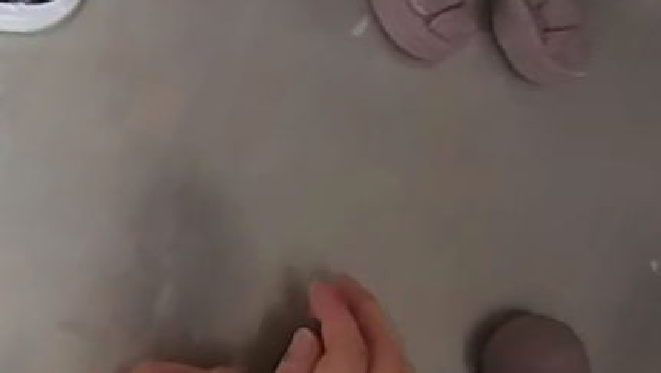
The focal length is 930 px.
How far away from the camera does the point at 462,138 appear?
19.55 inches

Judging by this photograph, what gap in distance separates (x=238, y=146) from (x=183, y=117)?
3.2cm

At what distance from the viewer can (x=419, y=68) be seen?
0.492 metres

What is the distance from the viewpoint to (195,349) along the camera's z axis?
1.523 ft

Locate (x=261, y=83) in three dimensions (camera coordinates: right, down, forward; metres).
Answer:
(-0.035, -0.053, 0.476)

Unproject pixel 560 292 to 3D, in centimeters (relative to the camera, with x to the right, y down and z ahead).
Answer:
(12.2, 5.6, 49.4)

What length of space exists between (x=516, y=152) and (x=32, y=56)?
251 millimetres

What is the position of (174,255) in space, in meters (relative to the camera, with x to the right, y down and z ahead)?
(-0.079, 0.035, 0.466)

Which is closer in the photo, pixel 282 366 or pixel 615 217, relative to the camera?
pixel 282 366

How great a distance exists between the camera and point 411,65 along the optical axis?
0.491 metres

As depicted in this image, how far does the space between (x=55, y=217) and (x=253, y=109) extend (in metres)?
0.113

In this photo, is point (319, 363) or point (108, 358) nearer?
point (319, 363)

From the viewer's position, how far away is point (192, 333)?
0.465 meters

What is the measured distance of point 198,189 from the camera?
1.545 ft

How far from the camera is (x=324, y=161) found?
0.487 metres

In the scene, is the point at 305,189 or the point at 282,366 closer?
the point at 282,366

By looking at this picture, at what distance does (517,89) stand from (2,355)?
0.296m

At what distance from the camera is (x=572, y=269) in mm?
494

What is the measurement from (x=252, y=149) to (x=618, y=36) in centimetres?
20.4

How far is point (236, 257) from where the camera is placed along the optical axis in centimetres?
47.1

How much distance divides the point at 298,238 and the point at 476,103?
0.118 meters
